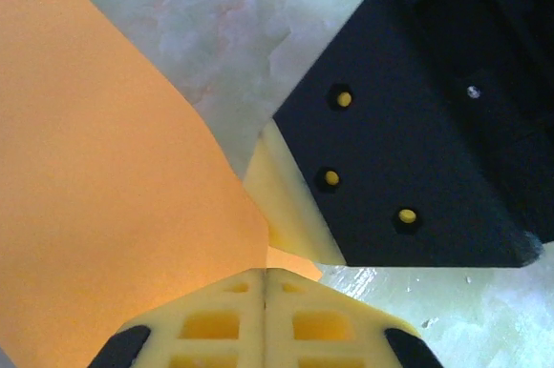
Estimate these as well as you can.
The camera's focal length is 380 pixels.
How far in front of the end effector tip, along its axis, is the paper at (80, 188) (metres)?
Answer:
0.049 m
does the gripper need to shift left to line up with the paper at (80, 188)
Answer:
yes
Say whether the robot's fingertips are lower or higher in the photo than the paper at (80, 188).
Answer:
lower
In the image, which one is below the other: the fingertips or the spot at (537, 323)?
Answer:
the spot at (537, 323)
